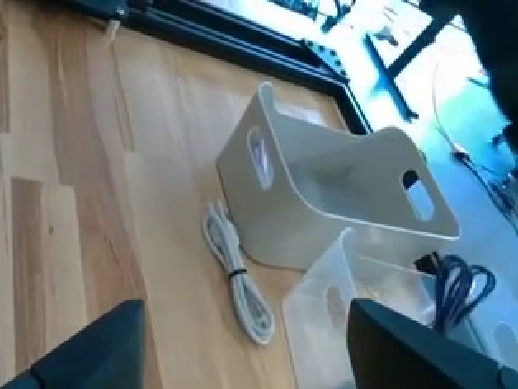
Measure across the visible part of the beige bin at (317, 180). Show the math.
Real size ≈ 22.0 cm
Opposite edges: (218, 157), (452, 238)
Size in the image = √((452 - 218)² + (238 - 157)²) = 248 px
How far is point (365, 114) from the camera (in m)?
0.66
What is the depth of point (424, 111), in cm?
321.8
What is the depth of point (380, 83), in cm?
317.9
